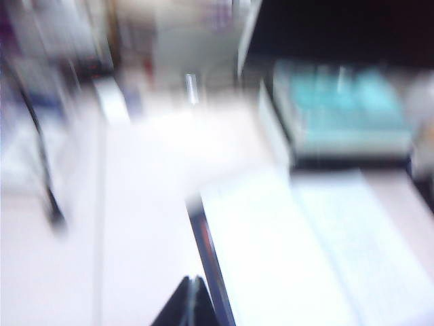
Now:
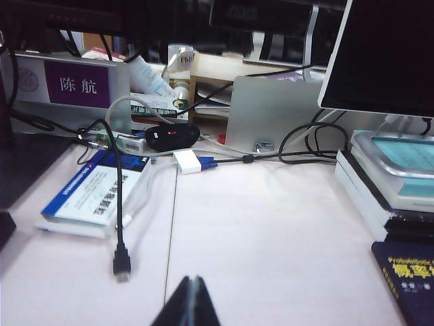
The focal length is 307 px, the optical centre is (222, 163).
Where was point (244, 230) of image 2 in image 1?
[170, 170]
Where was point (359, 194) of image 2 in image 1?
[273, 128]
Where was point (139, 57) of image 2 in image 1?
out of view
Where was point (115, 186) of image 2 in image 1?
[37, 135]
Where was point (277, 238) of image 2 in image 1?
[199, 175]
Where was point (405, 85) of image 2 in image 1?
[316, 33]
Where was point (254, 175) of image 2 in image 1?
[181, 110]
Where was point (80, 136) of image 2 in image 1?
out of view
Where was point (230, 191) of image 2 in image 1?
[157, 129]
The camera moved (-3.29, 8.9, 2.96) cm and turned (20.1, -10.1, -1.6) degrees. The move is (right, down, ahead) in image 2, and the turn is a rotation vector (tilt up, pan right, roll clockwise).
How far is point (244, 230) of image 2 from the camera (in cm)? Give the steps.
In image 1: (170, 170)
Lens distortion: small
Corrected for the turn = (170, 170) rotated by (-20.1, 10.1, 1.6) degrees = (222, 282)
Parallax in y = 282 − 230 = 52 px
Pixels from centre = 282 − 163 = 119 px
Depth = (focal length × move down − pixels from centre × move ahead) / parallax = (307 × 8.9 − 119 × 2.96) / 52 = (2732.3 − 352.24) / 52 = 2380.06 / 52 = 45.8 cm
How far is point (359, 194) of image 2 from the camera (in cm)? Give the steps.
In image 1: (273, 128)
Lens distortion: small
Corrected for the turn = (273, 128) rotated by (-20.1, 10.1, 1.6) degrees = (333, 241)
Parallax in y = 241 − 194 = 47 px
Pixels from centre = 241 − 163 = 78 px
Depth = (focal length × move down − pixels from centre × move ahead) / parallax = (307 × 8.9 − 78 × 2.96) / 47 = (2732.3 − 230.88) / 47 = 2501.42 / 47 = 53.2 cm
